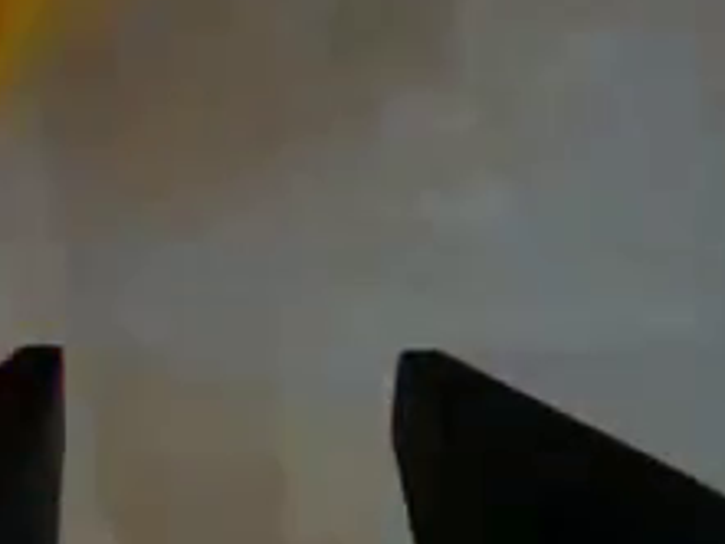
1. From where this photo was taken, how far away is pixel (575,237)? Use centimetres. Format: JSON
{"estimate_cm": 22.5}
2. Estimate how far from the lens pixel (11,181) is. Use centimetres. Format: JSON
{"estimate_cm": 22.7}
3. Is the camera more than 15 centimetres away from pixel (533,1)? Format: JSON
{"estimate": true}
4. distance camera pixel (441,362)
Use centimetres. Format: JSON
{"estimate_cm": 10.7}
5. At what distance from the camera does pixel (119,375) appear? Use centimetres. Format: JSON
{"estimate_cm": 24.3}
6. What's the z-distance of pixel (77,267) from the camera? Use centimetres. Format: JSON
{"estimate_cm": 23.4}
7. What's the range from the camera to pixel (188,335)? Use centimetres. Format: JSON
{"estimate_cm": 23.8}
